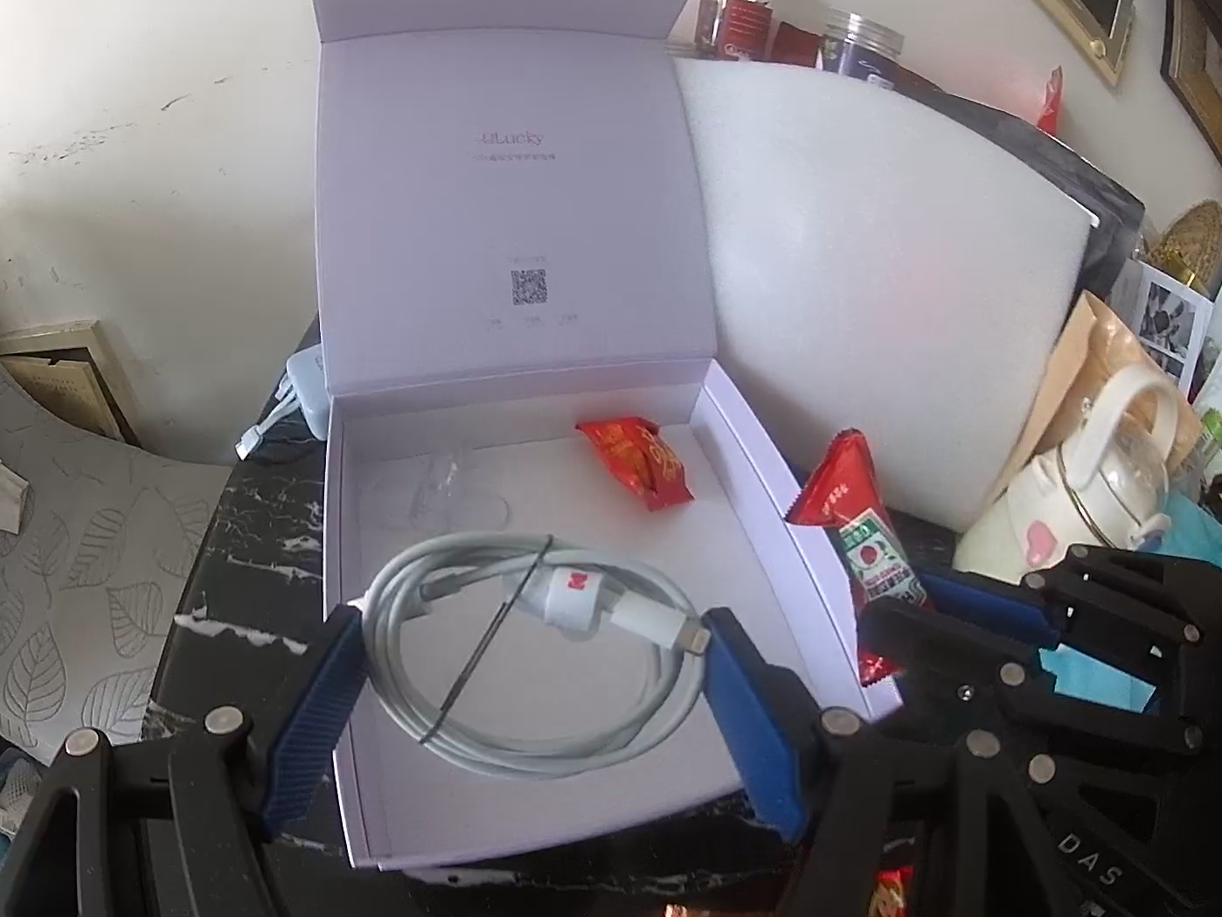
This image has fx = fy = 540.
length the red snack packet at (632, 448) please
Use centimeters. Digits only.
5.9
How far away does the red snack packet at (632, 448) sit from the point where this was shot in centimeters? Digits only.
28.6
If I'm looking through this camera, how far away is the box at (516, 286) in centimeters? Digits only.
27.4
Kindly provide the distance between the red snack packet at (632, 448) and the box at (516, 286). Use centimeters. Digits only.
10.6
